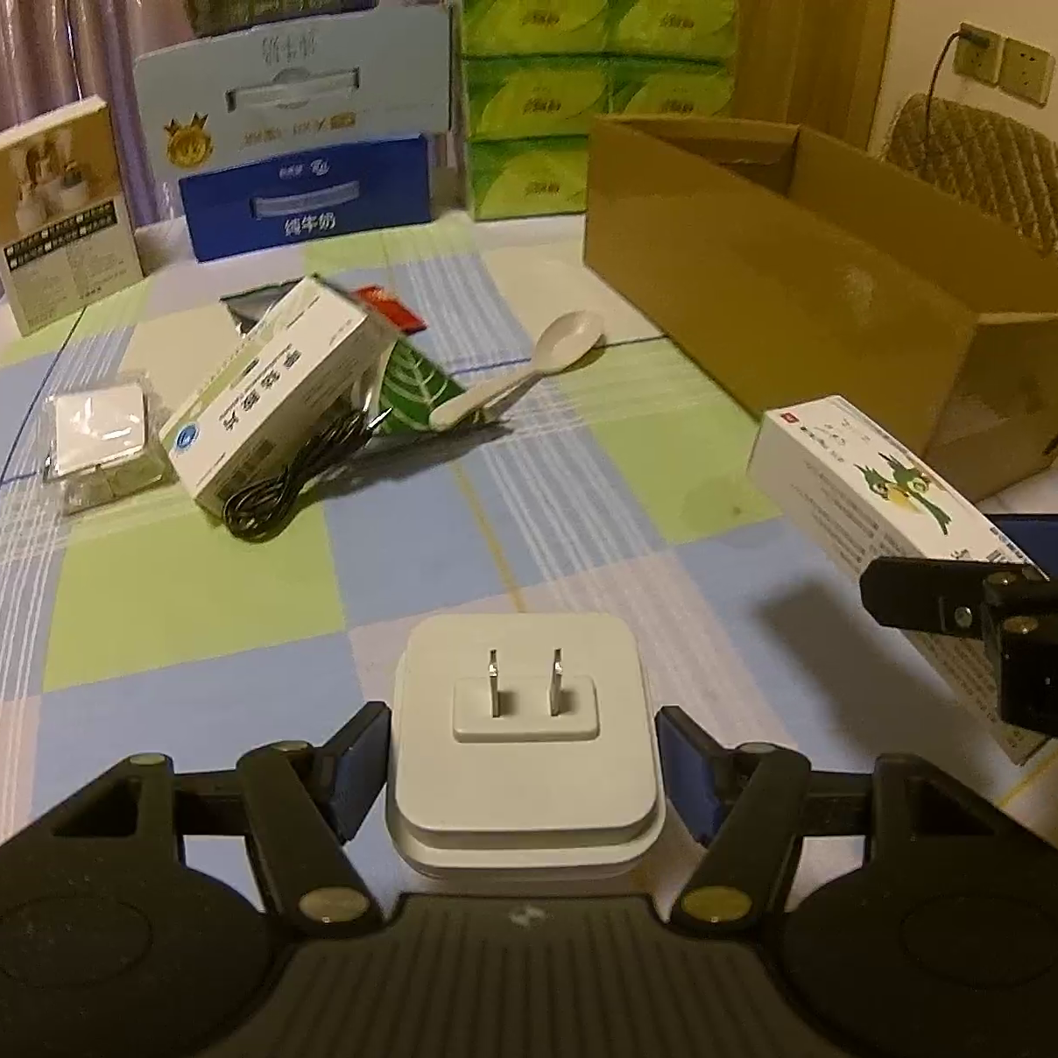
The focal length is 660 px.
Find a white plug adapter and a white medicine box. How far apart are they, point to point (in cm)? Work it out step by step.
White plug adapter: at (524, 763), depth ≈ 12.7 cm
White medicine box: at (278, 395), depth ≈ 28.6 cm
Offset across the image ≈ 16.6 cm
Depth offset = 28.6 − 12.7 = 15.9 cm
Distance = √(offset across the image² + depth offset²) = √(16.6² + 15.9²) = 23.0 cm
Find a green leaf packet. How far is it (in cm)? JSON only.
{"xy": [414, 386], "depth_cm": 32.9}
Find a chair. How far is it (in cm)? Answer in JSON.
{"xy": [1005, 176], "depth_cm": 58.1}
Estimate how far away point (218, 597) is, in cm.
26.9
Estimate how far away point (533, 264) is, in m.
0.493
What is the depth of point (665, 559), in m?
0.289
